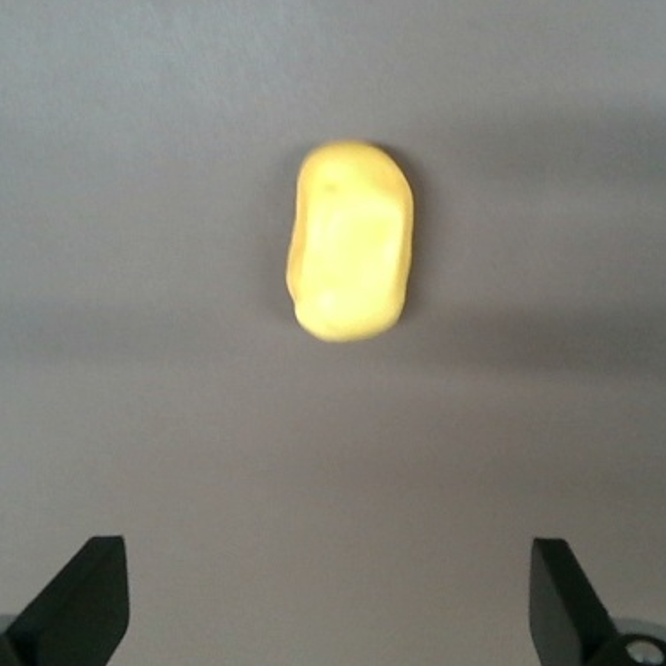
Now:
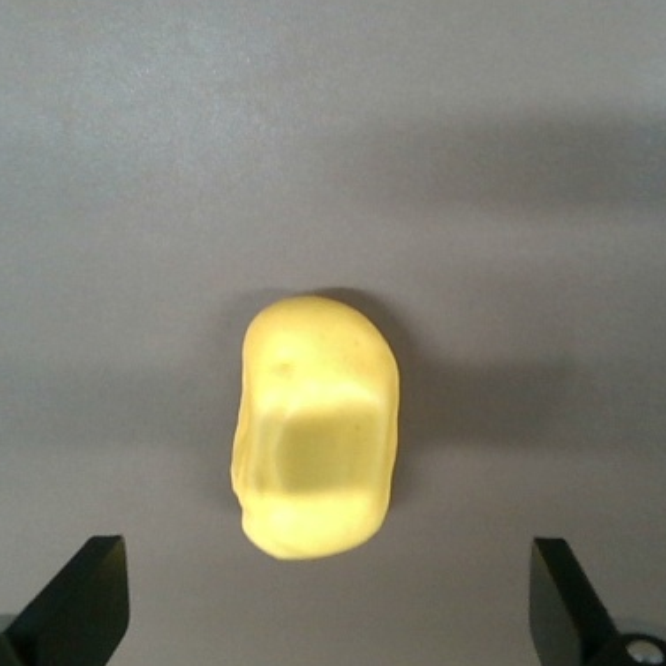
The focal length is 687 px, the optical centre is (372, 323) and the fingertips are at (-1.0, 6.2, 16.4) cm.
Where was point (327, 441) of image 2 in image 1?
[361, 238]
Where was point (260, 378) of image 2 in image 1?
[313, 194]
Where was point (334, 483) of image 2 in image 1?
[365, 271]
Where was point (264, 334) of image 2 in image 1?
[316, 164]
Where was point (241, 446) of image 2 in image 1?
[295, 252]
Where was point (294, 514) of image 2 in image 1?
[334, 295]
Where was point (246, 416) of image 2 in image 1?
[300, 227]
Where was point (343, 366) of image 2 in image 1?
[375, 184]
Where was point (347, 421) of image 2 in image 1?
[376, 223]
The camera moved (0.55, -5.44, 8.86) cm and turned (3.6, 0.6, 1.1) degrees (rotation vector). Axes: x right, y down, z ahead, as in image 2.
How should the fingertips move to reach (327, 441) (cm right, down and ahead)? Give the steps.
Same point in image 1: (361, 238)
Lens distortion: small
Without the rotation = (361, 238) rotated by (-3.6, -0.6, -1.1) degrees = (353, 282)
Shift in y = 282 - 441 = -159 px
Pixels from centre = 282 - 323 = -41 px
Depth = (focal length * move down - pixels from centre * move ahead) / shift = (687 * (-5.44) - (-41) * 8.86) / (-159) = (-3737.28 - (-363.26)) / (-159) = -3374.02 / (-159) = 21.2 cm
Right of the camera = (x - centre x) * depth / focal length = (327 - 372) * 21.2 / 687 = -1.4 cm
Down from the camera = (y - centre y) * depth / focal length = (441 - 323) * 21.2 / 687 = 3.6 cm
Offset = (right, down, depth) - fingertips = (-1.4, 3.6, 21.2) - (-1.0, 6.2, 16.4) = (-0.4, -2.6, 4.8) cm
Between the fingers? no
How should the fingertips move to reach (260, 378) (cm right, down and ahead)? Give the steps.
Same point in image 1: (313, 194)
Lens distortion: small
Without the rotation = (313, 194) rotated by (-3.6, -0.6, -1.1) degrees = (304, 239)
Shift in y = 239 - 378 = -139 px
Pixels from centre = 239 - 323 = -84 px
Depth = (focal length * move down - pixels from centre * move ahead) / shift = (687 * (-5.44) - (-84) * 8.86) / (-139) = (-3737.28 - (-744.24)) / (-139) = -2993.04 / (-139) = 21.5 cm
Right of the camera = (x - centre x) * depth / focal length = (260 - 372) * 21.5 / 687 = -3.5 cm
Down from the camera = (y - centre y) * depth / focal length = (378 - 323) * 21.5 / 687 = 1.7 cm
Offset = (right, down, depth) - fingertips = (-3.5, 1.7, 21.5) - (-1.0, 6.2, 16.4) = (-2.5, -4.5, 5.1) cm
Between the fingers? no
